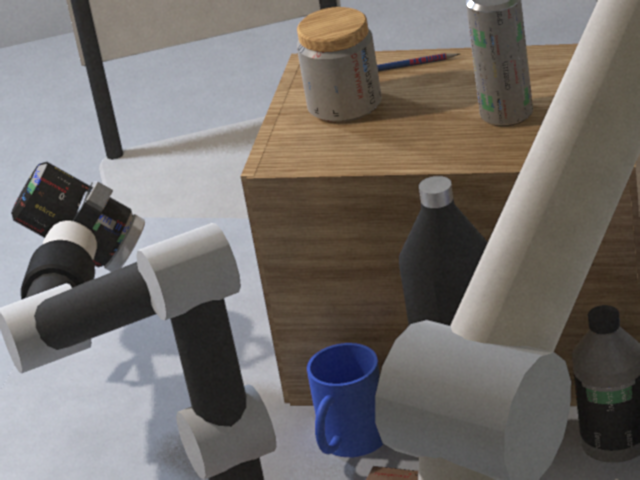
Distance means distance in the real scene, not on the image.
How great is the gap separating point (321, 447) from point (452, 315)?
0.213 meters

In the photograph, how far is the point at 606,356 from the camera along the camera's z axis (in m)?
2.099

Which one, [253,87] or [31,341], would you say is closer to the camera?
[31,341]

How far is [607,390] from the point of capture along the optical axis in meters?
2.109

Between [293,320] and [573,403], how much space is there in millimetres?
297

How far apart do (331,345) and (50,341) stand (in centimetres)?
31.7

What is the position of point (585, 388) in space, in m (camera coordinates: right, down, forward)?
(0.256, 0.143, 2.121)

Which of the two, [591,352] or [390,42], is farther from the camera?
[390,42]

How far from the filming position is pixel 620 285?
2.146 m

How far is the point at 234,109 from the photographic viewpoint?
4.569 m

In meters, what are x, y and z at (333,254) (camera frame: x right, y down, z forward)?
(0.013, 0.014, 2.192)

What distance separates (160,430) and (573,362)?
458mm

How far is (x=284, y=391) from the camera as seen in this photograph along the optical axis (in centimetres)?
230.7

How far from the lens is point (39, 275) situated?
2178 mm

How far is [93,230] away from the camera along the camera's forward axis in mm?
2325

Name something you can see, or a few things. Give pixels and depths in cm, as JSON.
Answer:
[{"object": "jar", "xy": [63, 203], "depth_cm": 231.8}]

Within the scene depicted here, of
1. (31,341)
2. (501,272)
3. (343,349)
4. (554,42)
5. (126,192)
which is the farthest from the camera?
(554,42)

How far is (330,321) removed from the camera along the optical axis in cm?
223.9
